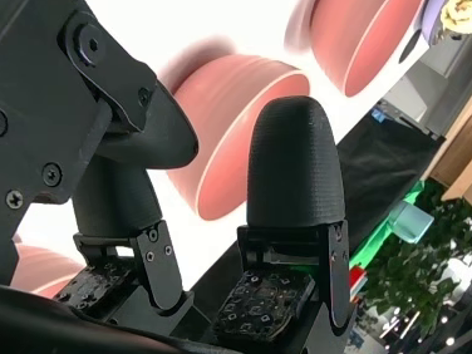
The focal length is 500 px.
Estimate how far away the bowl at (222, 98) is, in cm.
32.8
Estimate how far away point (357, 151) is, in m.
1.09
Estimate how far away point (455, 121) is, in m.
1.86
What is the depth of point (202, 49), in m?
0.32
